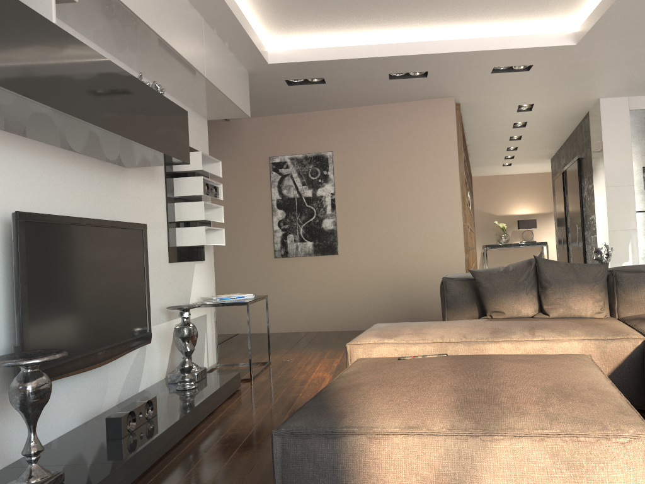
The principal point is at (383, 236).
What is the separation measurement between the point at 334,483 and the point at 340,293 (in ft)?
15.4

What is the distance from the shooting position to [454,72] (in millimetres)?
5187

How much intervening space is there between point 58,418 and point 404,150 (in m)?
4.35

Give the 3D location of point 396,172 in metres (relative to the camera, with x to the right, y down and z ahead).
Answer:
(0.15, -0.70, 6.13)

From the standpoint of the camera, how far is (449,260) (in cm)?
601

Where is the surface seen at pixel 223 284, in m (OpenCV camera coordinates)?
(-1.88, 0.56, 6.50)

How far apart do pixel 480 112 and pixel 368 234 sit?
2.12 m

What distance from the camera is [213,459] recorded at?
244 centimetres

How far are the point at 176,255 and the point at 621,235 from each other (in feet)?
16.0

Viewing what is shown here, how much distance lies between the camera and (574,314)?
325 cm

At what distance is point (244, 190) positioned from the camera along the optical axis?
6.46 m

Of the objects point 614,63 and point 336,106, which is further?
point 336,106

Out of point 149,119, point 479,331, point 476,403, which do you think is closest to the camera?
point 476,403

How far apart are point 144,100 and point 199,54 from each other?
989mm

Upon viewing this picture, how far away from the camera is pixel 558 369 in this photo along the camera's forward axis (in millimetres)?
1987

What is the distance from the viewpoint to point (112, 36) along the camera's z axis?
9.72ft

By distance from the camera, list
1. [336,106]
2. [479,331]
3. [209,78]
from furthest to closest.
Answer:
1. [336,106]
2. [209,78]
3. [479,331]

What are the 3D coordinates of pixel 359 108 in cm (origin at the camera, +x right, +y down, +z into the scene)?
(-27, -143, 622)

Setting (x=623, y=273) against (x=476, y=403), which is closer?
(x=476, y=403)

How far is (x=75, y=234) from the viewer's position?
2524 mm

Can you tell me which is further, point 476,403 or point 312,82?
point 312,82

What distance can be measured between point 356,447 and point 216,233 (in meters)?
3.21

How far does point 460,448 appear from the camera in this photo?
1.49 m
